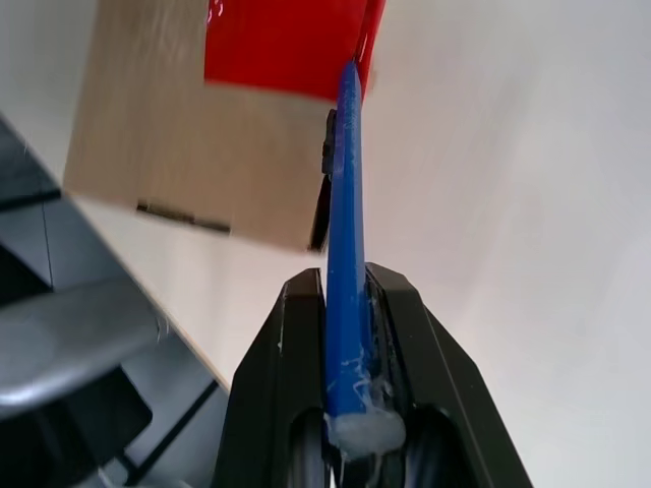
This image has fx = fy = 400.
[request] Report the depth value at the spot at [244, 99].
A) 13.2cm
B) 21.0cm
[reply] A) 13.2cm
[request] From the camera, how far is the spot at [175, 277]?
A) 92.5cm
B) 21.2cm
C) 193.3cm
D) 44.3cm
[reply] B) 21.2cm
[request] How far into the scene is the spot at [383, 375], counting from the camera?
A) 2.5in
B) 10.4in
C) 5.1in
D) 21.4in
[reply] A) 2.5in
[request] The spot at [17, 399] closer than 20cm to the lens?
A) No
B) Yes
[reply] A) No
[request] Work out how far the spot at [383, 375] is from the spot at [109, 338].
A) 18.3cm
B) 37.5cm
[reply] B) 37.5cm
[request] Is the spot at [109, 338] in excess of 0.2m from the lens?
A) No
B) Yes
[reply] B) Yes
